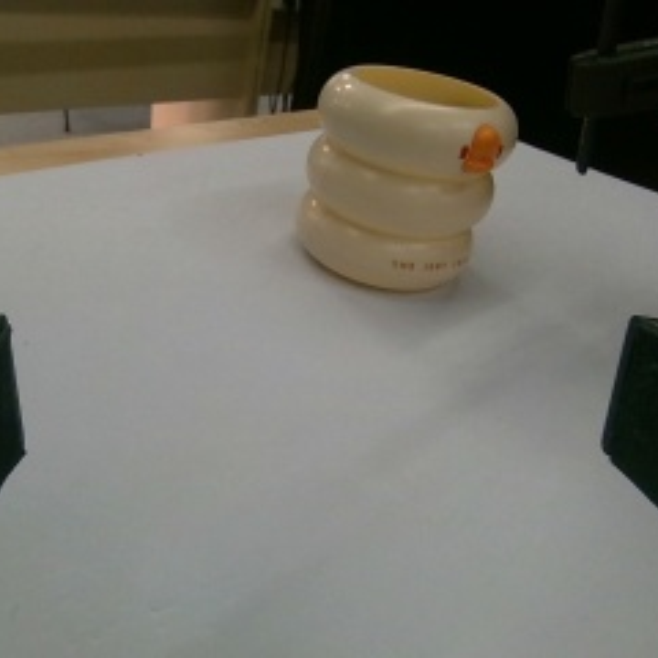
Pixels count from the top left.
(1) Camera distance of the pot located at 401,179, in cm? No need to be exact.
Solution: 29 cm
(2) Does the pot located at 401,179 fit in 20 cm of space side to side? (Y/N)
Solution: Y
